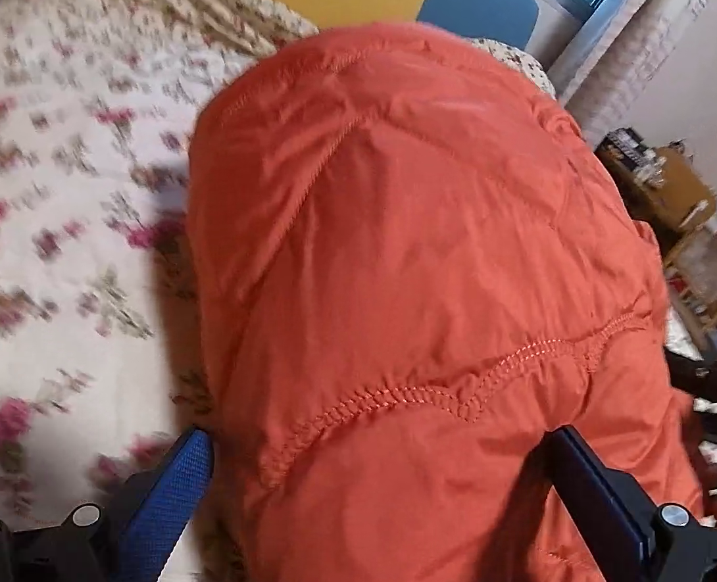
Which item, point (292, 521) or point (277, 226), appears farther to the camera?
point (277, 226)

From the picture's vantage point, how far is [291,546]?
0.262 ft

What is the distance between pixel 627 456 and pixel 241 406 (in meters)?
0.116

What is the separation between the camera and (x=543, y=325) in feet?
0.341

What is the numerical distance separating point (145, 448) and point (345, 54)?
0.155 m

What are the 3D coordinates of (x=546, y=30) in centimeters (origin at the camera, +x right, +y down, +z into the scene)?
(67.1, -98.4, 116.2)

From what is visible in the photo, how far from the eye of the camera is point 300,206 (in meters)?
0.114

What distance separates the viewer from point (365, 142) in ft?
0.376

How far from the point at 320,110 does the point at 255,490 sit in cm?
11.4

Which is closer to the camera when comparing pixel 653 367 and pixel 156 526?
pixel 156 526

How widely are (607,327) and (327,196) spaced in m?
0.096

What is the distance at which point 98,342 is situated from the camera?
0.435ft

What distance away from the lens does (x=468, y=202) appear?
0.358 ft

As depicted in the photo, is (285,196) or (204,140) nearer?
(285,196)

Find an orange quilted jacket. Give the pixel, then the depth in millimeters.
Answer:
(396,221), 103 millimeters

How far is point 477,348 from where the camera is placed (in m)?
0.097

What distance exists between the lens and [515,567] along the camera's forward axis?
0.260 feet

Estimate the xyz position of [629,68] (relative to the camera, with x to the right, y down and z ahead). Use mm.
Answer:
(920, -799, 1021)
